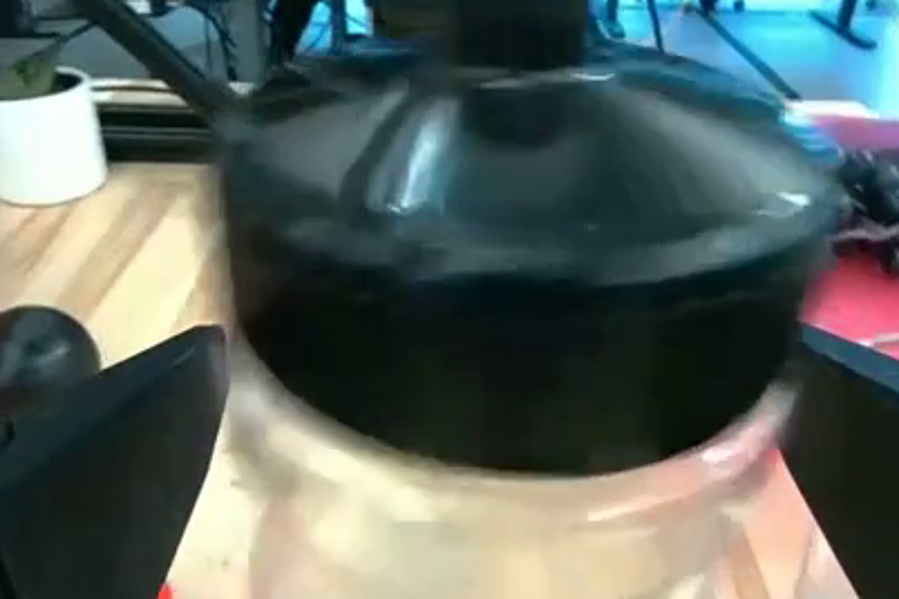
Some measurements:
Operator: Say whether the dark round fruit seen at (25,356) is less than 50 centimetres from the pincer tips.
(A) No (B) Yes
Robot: (B) Yes
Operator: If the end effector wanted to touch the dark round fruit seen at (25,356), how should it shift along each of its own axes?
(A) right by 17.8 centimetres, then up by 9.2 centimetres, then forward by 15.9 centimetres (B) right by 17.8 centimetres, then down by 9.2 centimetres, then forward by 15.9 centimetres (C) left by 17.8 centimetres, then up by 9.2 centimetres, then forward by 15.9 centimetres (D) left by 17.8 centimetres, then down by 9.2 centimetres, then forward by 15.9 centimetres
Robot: (D) left by 17.8 centimetres, then down by 9.2 centimetres, then forward by 15.9 centimetres
